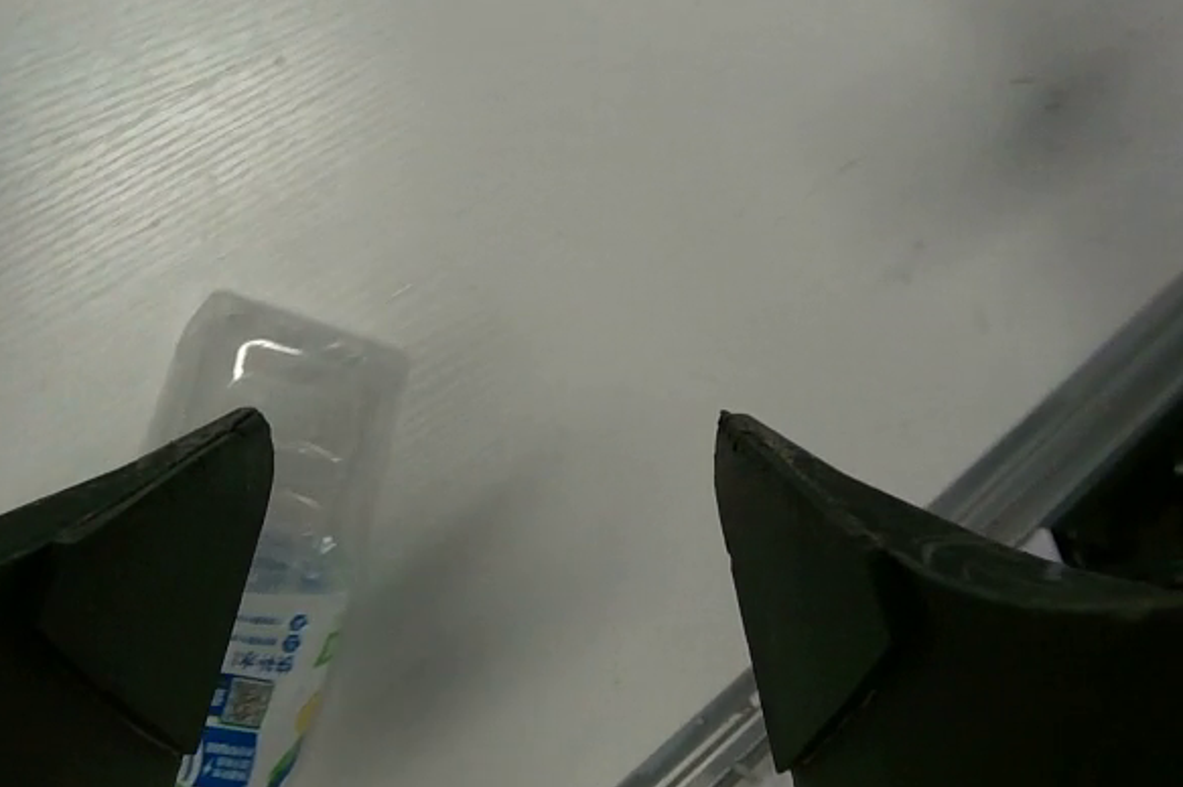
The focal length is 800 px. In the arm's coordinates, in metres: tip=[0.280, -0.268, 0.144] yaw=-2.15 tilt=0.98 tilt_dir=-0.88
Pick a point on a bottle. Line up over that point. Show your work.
Bottle: at (323, 384)
Where the gripper would land: (351, 399)
Gap right in the picture: about -0.010 m
Gap up in the picture: about 0.006 m
Picture right, in the arm's axes = (cos(yaw), sin(yaw)) = (cos(-2.15), sin(-2.15)) = (-0.547, -0.837)
Picture up, in the arm's axes = (-sin(yaw), cos(yaw)) = (0.837, -0.547)
Move = gap right * picture right + gap up * picture up = -0.010 * (-0.547, -0.837) + 0.006 * (0.837, -0.547) = (0.010, 0.005) m
New position = tip + move = (0.280, -0.268) + (0.010, 0.005) = (0.290, -0.263) m
Distance to move = sqrt(0.010^2 + 0.005^2) = 0.011 m
Lined up before the move (within 0.02 m)? 0.011 < 0.02, so yes
